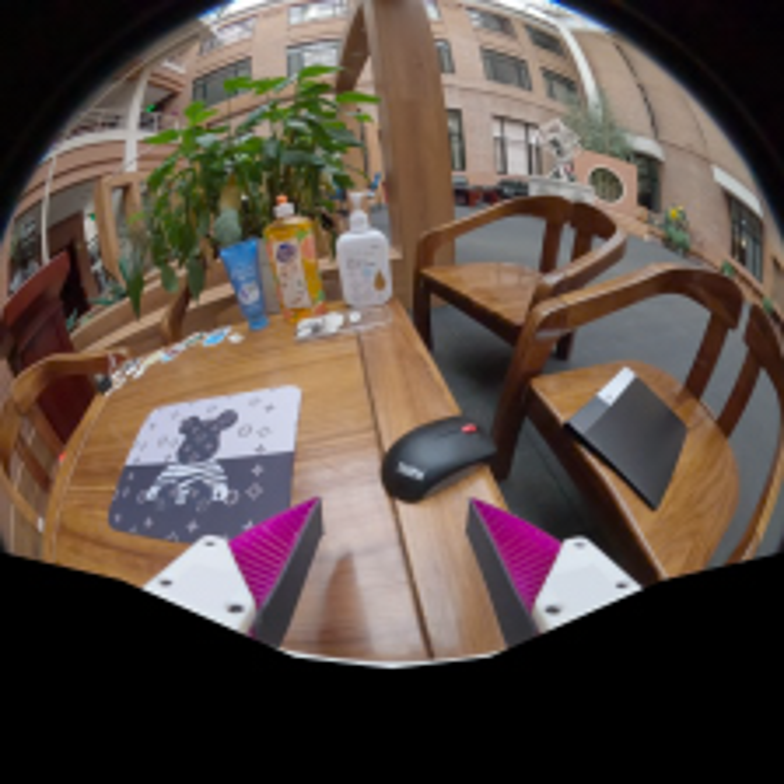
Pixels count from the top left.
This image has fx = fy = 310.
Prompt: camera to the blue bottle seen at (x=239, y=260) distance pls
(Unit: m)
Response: 0.432 metres

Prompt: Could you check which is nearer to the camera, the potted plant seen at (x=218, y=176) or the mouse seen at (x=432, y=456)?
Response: The mouse

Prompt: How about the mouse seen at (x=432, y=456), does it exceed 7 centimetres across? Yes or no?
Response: No

